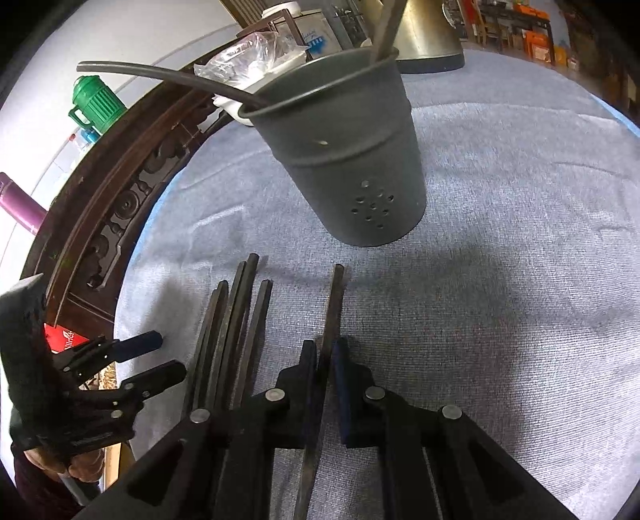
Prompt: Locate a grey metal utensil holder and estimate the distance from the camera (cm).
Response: (352,159), 9.4 cm

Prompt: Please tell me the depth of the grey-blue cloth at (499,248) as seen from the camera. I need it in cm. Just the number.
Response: 11.4

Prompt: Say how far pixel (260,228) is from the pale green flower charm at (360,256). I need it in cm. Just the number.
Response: Not found

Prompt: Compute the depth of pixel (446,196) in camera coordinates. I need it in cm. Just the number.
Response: 14.4

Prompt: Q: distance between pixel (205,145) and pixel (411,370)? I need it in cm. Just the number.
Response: 55.9

